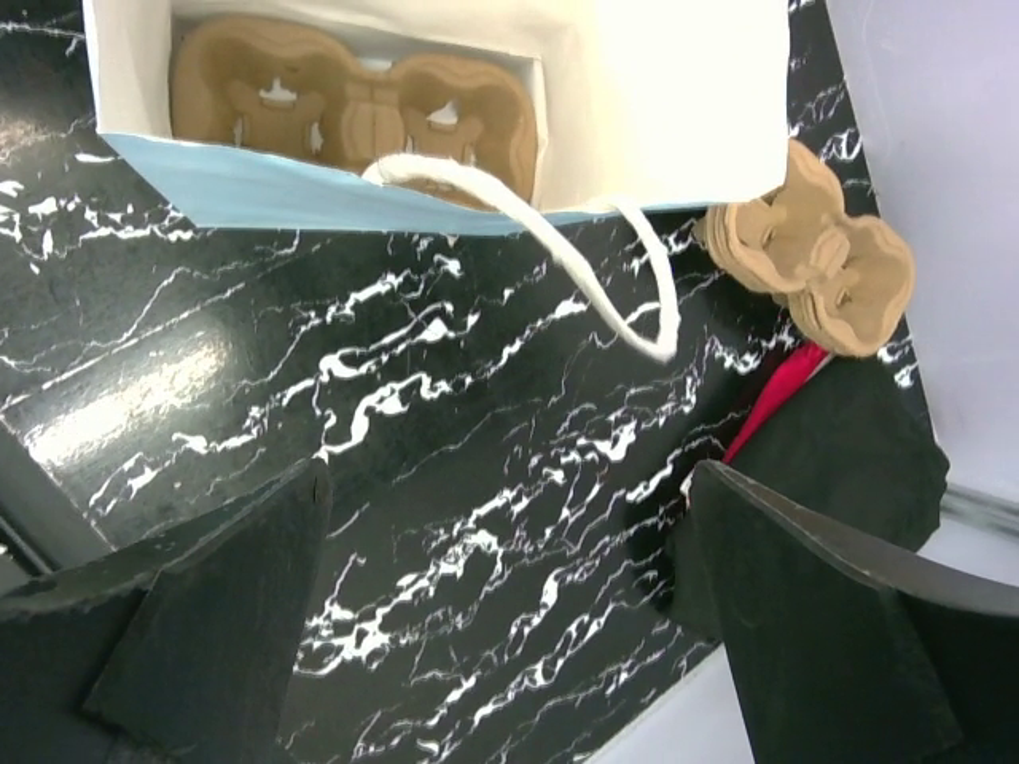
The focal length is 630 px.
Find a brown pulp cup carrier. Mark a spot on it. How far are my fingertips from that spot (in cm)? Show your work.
Where the fingertips would meet: at (508, 470), depth ≈ 14.9 cm
Brown pulp cup carrier: at (370, 115), depth ≈ 37.0 cm
Ahead = object depth - fingertip depth = 37.0 - 14.9 = 22.1 cm
Right of the fingertips ≈ -8.5 cm
Down from the fingertips ≈ -18.3 cm
Straight-line distance = sqrt(ahead^2 + right^2 + down^2) = sqrt(22.1^2 + (-8.5)^2 + (-18.3)^2) = 29.9 cm
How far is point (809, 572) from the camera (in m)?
0.088
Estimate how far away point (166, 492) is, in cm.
40.5
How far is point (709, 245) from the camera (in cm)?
48.1
